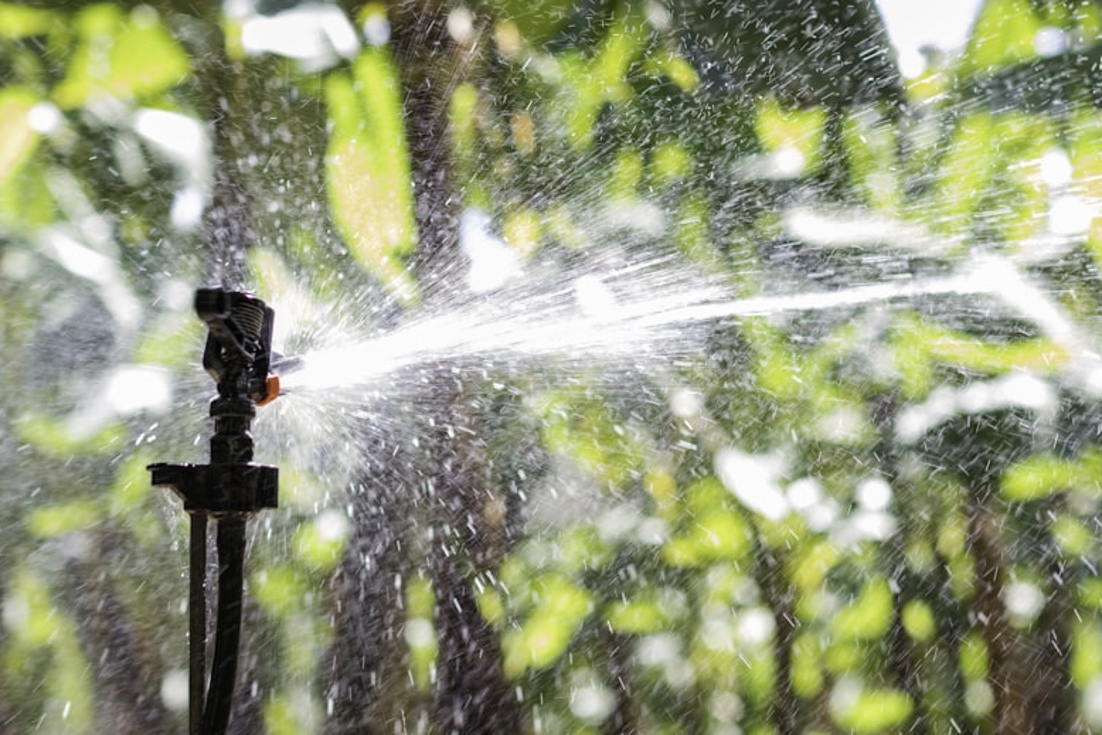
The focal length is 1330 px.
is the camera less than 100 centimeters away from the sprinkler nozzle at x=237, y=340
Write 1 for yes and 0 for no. 1
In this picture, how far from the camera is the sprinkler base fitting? roughly 46.0 centimeters
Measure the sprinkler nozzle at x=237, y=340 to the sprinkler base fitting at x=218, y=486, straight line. roughly 5.1 centimeters
